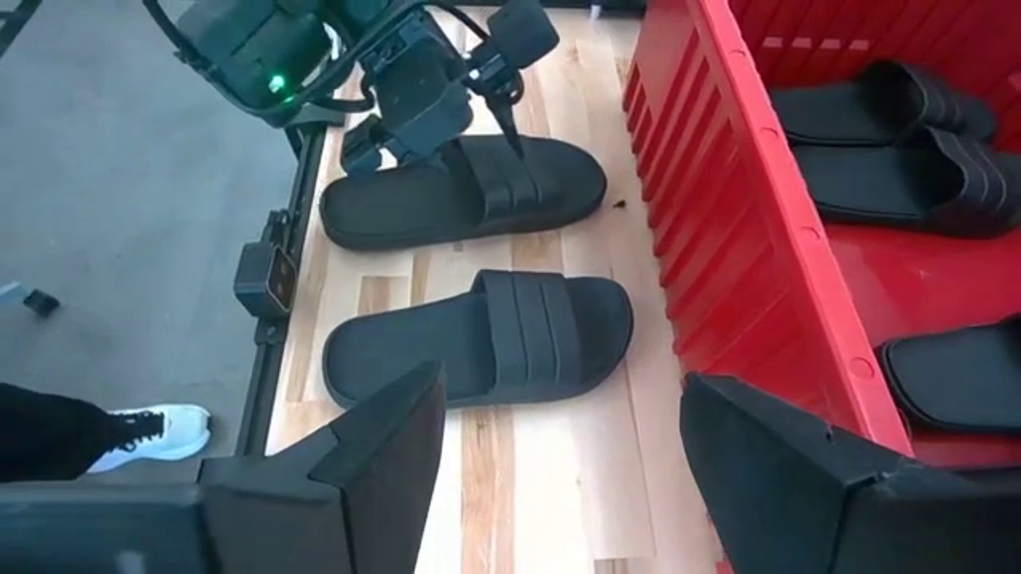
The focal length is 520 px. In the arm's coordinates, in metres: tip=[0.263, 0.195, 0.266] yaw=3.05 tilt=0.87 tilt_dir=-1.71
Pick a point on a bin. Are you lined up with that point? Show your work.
Bin: pixel (792, 292)
Spot straight below the gripper: (503, 516)
Offset right in the image ≈ 0.123 m
Offset up in the image ≈ 0.078 m
Image right, in the arm's axes = (cos(yaw), sin(yaw)) = (cos(3.05), sin(3.05)) = (-0.996, 0.091)
Image up, in the arm's axes = (-sin(yaw), cos(yaw)) = (-0.091, -0.996)
Move = offset right × image right + offset up × image up = 0.123 × (-0.996, 0.091) + 0.078 × (-0.091, -0.996) = (-0.130, -0.066) m
Target = tip + move = (0.263, 0.195) + (-0.130, -0.066) = (0.133, 0.129) m
Length of the move = √((-0.130)² + (-0.066)²) = 0.146 m
Lined up (within 0.02 m)? 0.146 ≥ 0.02, so no
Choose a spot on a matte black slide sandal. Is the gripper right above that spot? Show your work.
Matte black slide sandal: pixel (527, 337)
Spot straight below the gripper: (503, 516)
Offset right in the image ≈ 0.012 m
Offset up in the image ≈ 0.111 m
Image right, in the arm's axes = (cos(yaw), sin(yaw)) = (cos(3.05), sin(3.05)) = (-0.996, 0.091)
Image up, in the arm's axes = (-sin(yaw), cos(yaw)) = (-0.091, -0.996)
Move = offset right × image right + offset up × image up = 0.012 × (-0.996, 0.091) + 0.111 × (-0.091, -0.996) = (-0.022, -0.109) m
Target = tip + move = (0.263, 0.195) + (-0.022, -0.109) = (0.241, 0.086) m
Length of the move = √((-0.022)² + (-0.109)²) = 0.111 m
Lined up (within 0.02 m)? 0.111 ≥ 0.02, so no
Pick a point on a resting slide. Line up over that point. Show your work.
Resting slide: pixel (951, 372)
Spot straight below the gripper: (503, 516)
Offset right in the image ≈ 0.340 m
Offset up in the image ≈ 0.102 m
Image right, in the arm's axes = (cos(yaw), sin(yaw)) = (cos(3.05), sin(3.05)) = (-0.996, 0.091)
Image up, in the arm's axes = (-sin(yaw), cos(yaw)) = (-0.091, -0.996)
Move = offset right × image right + offset up × image up = 0.340 × (-0.996, 0.091) + 0.102 × (-0.091, -0.996) = (-0.348, -0.071) m
Target = tip + move = (0.263, 0.195) + (-0.348, -0.071) = (-0.085, 0.124) m
Length of the move = √((-0.348)² + (-0.071)²) = 0.355 m
Lined up before the move (within 0.02 m)? 0.355 ≥ 0.02, so no
